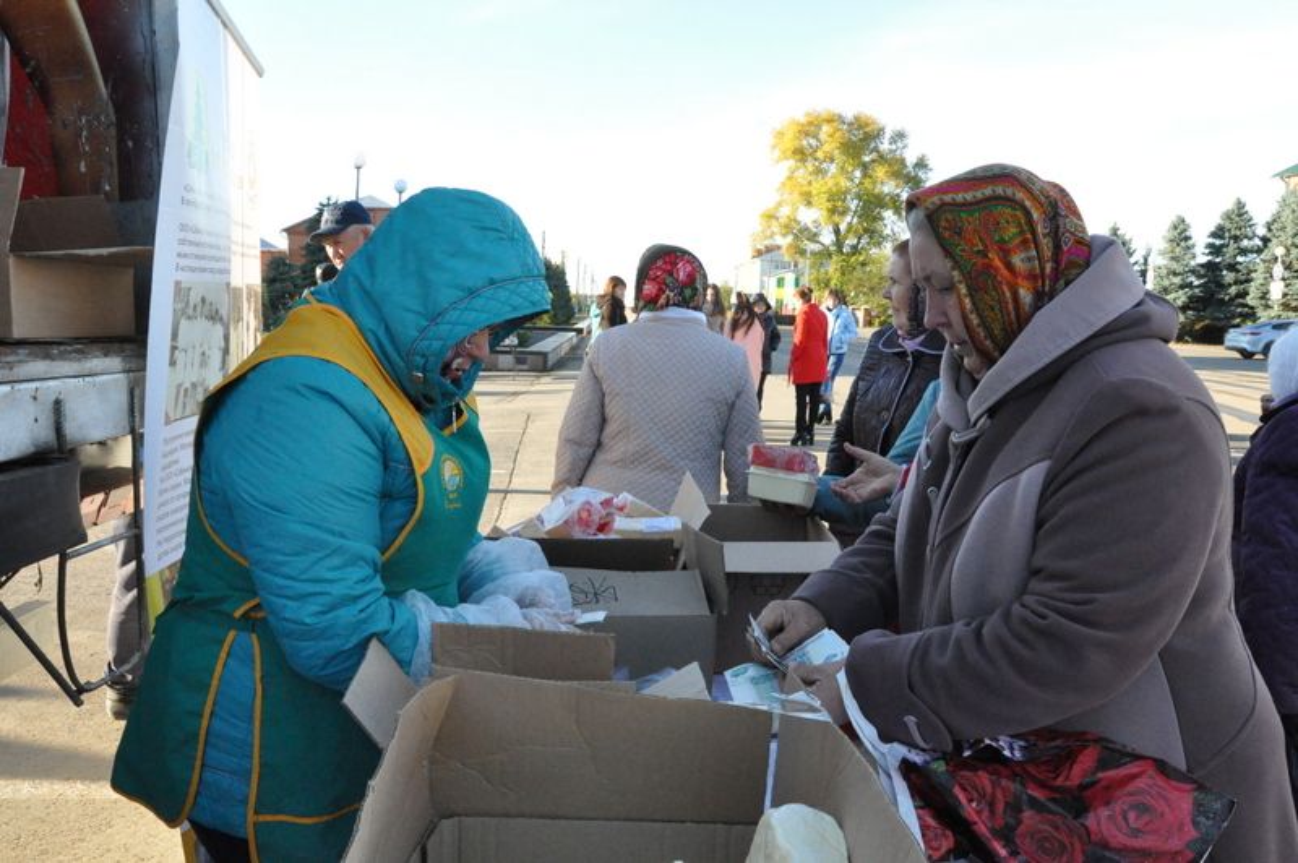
The direct distance between the cardboard box located at 476,656 and the plastic bag with red contents located at 583,513 works out to 0.66 m.
The range from the camera to the plastic bag with red contents located at 583,513 is 2.01 m.
The picture puts the person in dark jacket located at 876,398 at a depth of 2.50 m.
Comparing the spot at 57,401 with the spot at 1061,445, the nearer to the camera is the spot at 1061,445.
